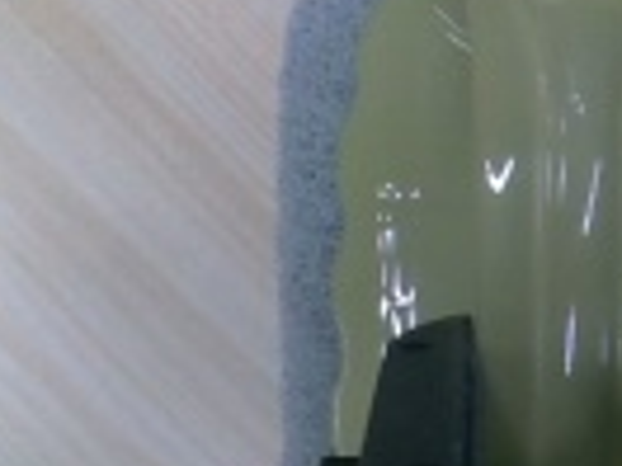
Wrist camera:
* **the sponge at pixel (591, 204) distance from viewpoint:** 9 cm.
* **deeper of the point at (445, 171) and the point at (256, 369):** The point at (256, 369).
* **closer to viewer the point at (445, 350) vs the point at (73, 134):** The point at (445, 350).
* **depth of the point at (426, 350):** 9 cm.
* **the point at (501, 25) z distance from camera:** 10 cm.
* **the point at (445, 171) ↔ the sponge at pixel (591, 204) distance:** 2 cm.
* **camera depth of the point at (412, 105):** 11 cm.
